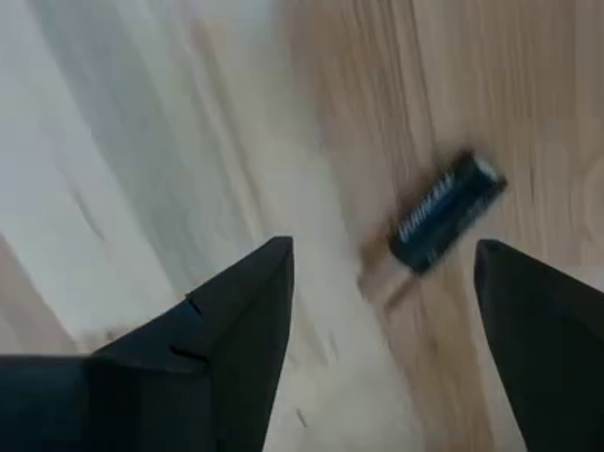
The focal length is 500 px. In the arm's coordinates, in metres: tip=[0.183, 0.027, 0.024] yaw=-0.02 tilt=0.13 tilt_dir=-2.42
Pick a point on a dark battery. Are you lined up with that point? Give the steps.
Dark battery: at (442, 211)
Where the gripper would land: (391, 204)
Gap right in the image ≈ 0.013 m
Gap up in the image ≈ 0.001 m
Image right, in the arm's axes = (cos(yaw), sin(yaw)) = (cos(-0.02), sin(-0.02)) = (1.000, -0.020)
Image up, in the arm's axes = (-sin(yaw), cos(yaw)) = (0.020, 1.000)
Move = gap right × image right + gap up × image up = 0.013 × (1.000, -0.020) + 0.001 × (0.020, 1.000) = (0.013, 0.001) m
New position = tip + move = (0.183, 0.027) + (0.013, 0.001) = (0.196, 0.028) m
Distance to move = √(0.013² + 0.001²) = 0.013 m
Lined up (within 0.02 m)? 0.013 < 0.02, so yes
